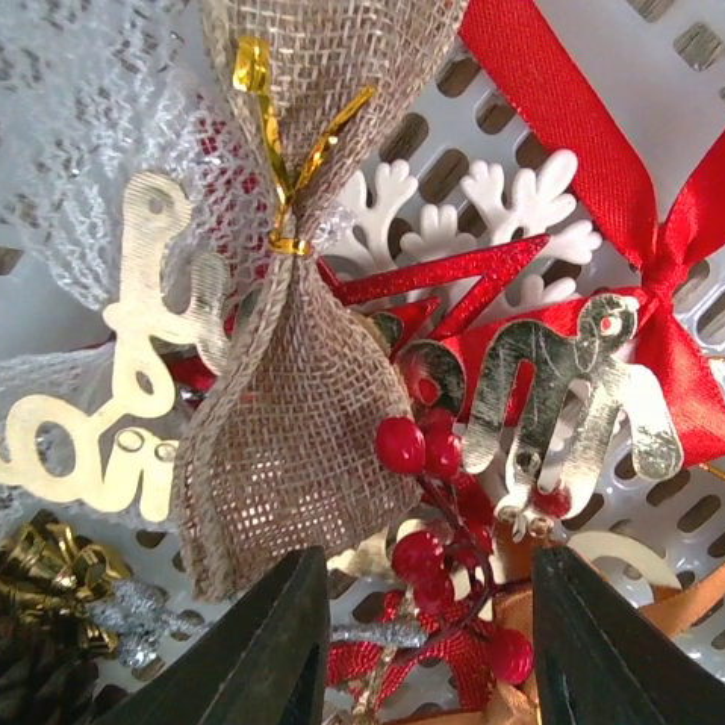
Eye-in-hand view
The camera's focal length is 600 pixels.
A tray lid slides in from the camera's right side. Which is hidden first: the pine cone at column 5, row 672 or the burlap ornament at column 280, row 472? The burlap ornament.
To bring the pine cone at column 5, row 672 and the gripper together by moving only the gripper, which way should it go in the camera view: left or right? Left.
